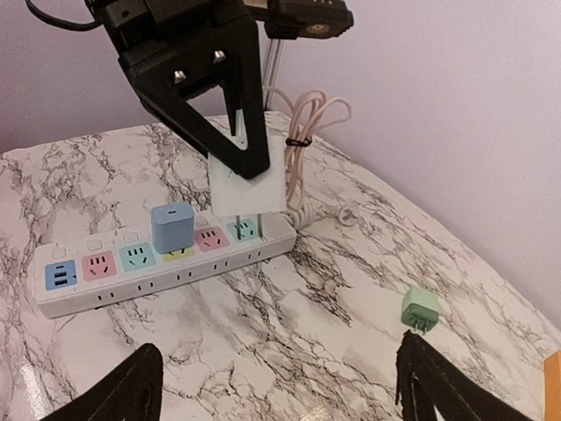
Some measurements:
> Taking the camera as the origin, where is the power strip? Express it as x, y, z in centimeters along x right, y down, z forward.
-17.2, 6.2, 25.7
